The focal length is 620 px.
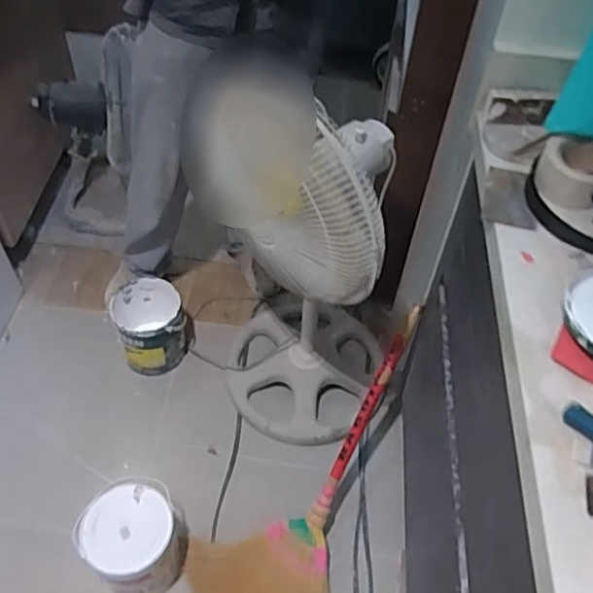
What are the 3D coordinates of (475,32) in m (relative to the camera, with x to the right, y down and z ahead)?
(0.302, -0.444, 1.049)

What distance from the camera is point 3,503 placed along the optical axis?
1409mm

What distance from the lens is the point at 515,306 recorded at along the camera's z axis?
2.384ft

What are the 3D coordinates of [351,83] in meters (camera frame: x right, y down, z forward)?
(0.233, -0.904, 2.639)

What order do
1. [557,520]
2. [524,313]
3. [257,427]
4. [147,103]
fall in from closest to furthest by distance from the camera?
1. [557,520]
2. [524,313]
3. [147,103]
4. [257,427]

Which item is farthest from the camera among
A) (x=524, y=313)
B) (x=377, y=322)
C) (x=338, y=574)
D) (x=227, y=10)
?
(x=377, y=322)

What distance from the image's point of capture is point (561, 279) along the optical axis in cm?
74.8

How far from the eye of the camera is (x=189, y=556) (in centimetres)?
133.8

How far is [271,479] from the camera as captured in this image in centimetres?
144.9

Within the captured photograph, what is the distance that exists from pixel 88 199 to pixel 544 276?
1.633 metres

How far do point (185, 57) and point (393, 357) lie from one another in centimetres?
73.9

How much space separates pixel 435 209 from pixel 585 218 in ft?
1.561

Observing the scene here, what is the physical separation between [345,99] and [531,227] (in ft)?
6.613

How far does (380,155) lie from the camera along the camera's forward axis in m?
1.097

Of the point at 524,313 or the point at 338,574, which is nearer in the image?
the point at 524,313

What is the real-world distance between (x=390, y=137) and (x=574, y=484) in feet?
2.350

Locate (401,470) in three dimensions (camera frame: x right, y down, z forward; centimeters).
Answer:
(24.6, 41.1, 146.9)

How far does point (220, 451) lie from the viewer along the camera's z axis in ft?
4.935

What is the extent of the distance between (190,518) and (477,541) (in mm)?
745

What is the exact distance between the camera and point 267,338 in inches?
65.33

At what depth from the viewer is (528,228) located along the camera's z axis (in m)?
0.810

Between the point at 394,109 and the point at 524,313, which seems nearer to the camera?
the point at 524,313

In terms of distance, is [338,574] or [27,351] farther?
[27,351]
